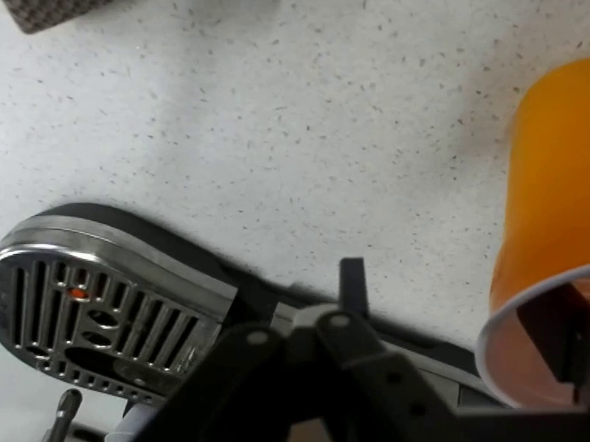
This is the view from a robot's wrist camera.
[request] What is the depth value of the spot at (47, 65) in cm? No need to be exact. Leave out the unit.
[reply] 27
[request] Which sits closer to the camera, the spot at (508, 42) or the spot at (423, 264), in this frame?
[reply] spot at (508, 42)
[request] Quick check: how far is the spot at (226, 170) from the spot at (47, 65) in cm? No need to be exact. Leave out the unit.
[reply] 10
